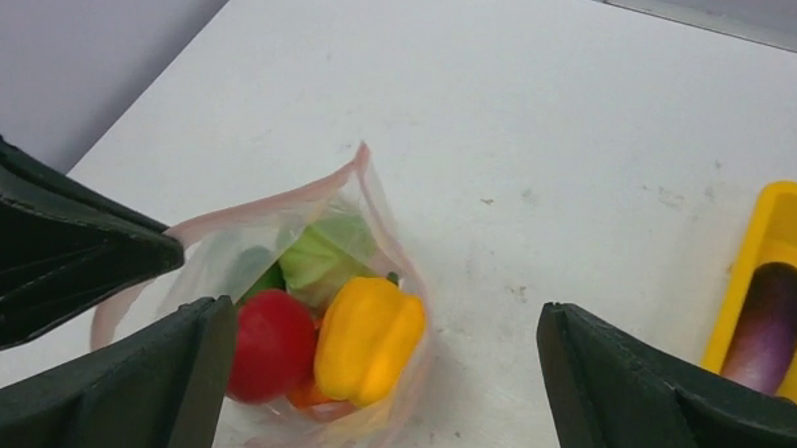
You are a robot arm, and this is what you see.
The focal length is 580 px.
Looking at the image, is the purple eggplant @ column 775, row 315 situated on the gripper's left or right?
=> right
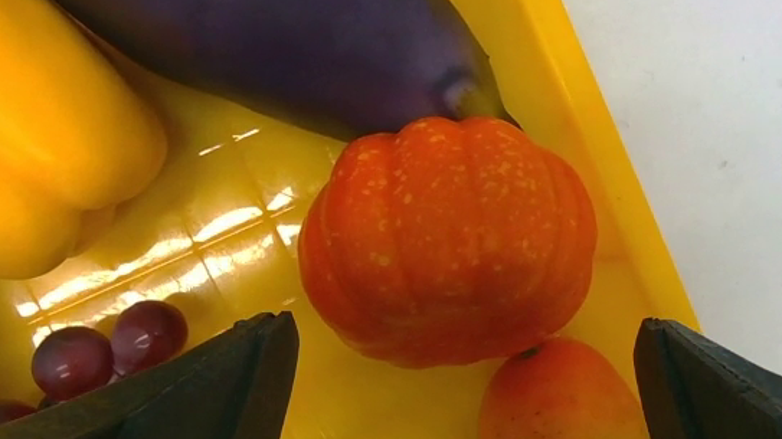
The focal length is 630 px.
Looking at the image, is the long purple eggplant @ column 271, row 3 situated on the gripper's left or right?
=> left
